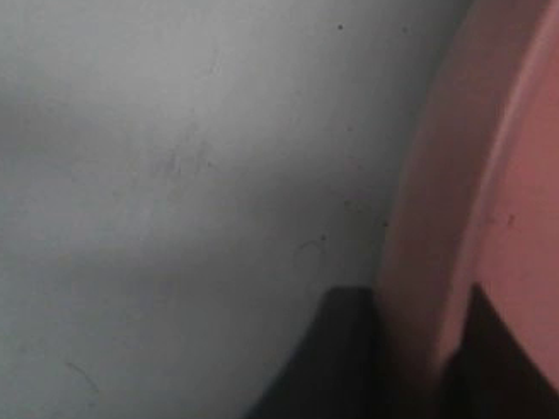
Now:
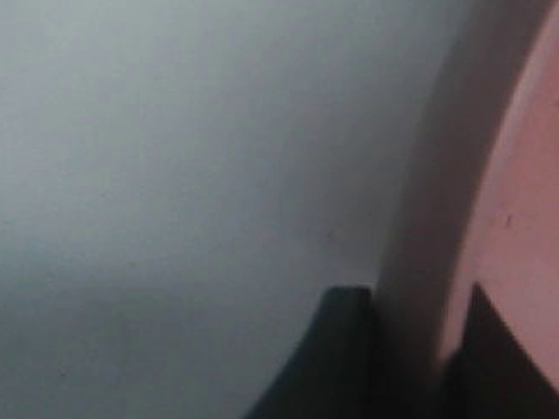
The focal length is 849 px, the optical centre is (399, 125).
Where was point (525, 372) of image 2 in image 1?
on the gripper
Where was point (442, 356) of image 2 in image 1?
on the gripper
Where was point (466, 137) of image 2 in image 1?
moved
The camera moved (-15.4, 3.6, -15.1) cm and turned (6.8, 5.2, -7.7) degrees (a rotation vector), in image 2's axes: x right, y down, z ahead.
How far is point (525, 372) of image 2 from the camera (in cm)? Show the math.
Match in image 1: it moves with the camera, so can't triangulate
Depth by eye: about 9.1 cm
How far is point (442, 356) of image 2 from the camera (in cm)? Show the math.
Match in image 1: it moves with the camera, so can't triangulate
Depth by eye: about 9.5 cm
